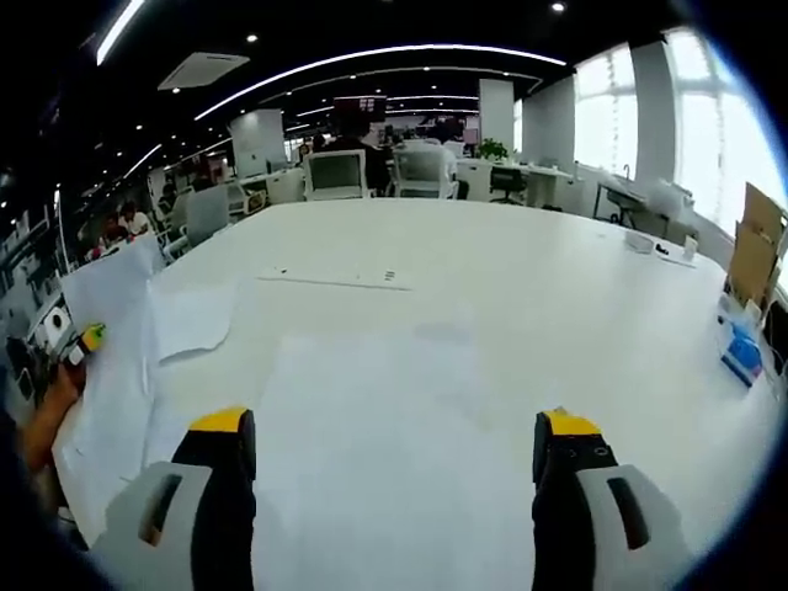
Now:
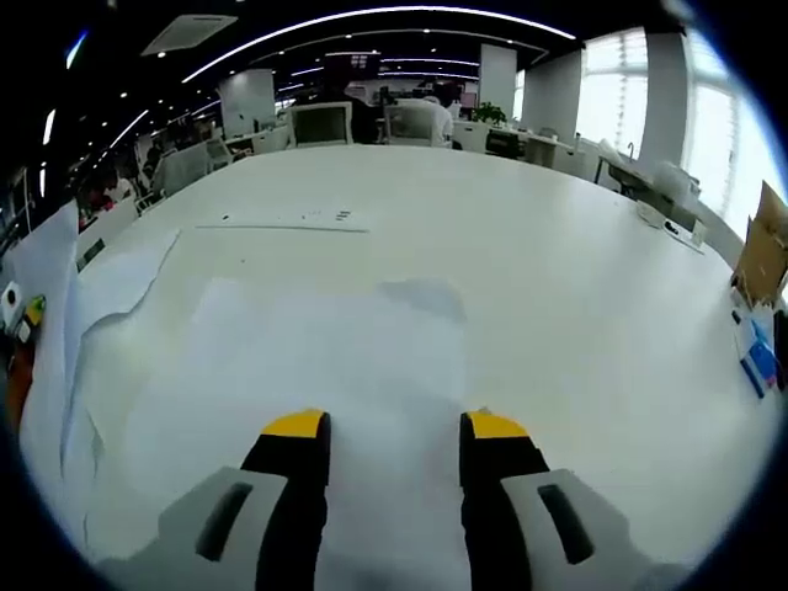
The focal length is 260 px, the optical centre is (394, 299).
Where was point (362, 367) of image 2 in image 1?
[425, 381]
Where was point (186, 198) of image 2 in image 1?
[226, 245]
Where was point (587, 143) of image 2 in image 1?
[586, 169]
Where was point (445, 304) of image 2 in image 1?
[471, 340]
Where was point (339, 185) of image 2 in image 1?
[375, 244]
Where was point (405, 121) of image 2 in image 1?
[413, 164]
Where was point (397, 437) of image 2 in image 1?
[452, 418]
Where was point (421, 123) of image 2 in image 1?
[429, 167]
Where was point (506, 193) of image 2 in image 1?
[510, 246]
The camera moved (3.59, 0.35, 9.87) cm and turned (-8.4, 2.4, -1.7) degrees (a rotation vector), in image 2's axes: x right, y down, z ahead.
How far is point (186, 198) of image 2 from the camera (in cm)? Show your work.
Same point in image 1: (226, 245)
Lens distortion: too large to triangulate
Depth ≈ 47.7 cm
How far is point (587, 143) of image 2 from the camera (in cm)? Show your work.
Same point in image 1: (586, 169)
Lens distortion: too large to triangulate
Depth ≈ 195.7 cm
